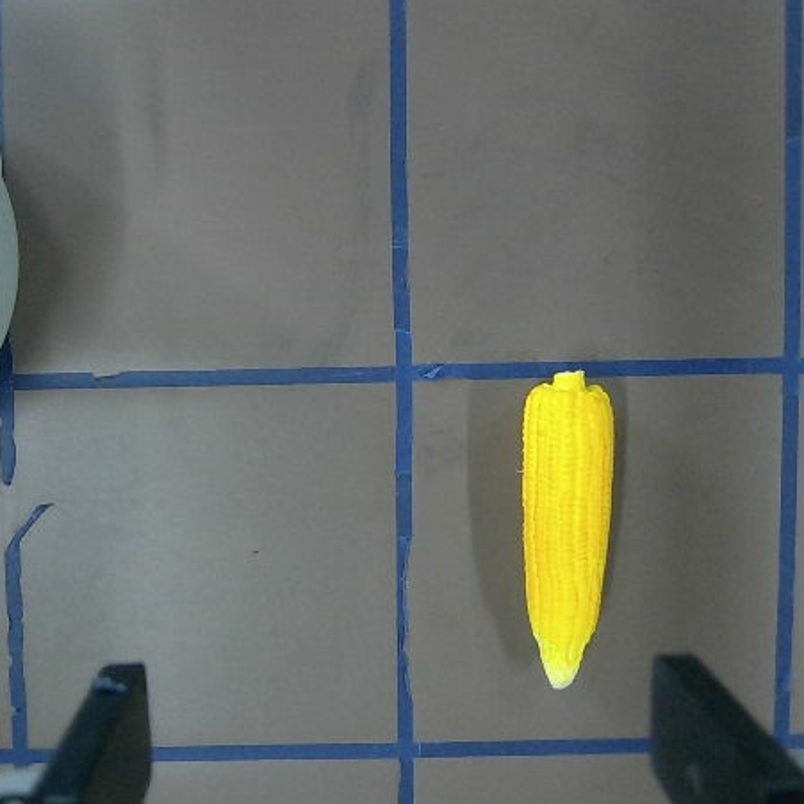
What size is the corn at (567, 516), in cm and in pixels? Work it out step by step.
Real size ≈ 18.5 cm
Edges: (567, 373), (567, 685)
Apparent size = 685 − 373 = 312 px
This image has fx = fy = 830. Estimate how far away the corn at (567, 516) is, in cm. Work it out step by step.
Depth = focal length × real size ÷ apparent size = 830 × 18.5 ÷ 312 = 49.2 cm
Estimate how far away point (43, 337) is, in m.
0.502
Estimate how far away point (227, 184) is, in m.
0.495
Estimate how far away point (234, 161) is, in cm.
49.4
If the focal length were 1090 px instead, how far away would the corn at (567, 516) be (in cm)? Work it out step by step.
Depth = focal length × real size ÷ apparent size = 1090 × 18.5 ÷ 312 = 64.6 cm
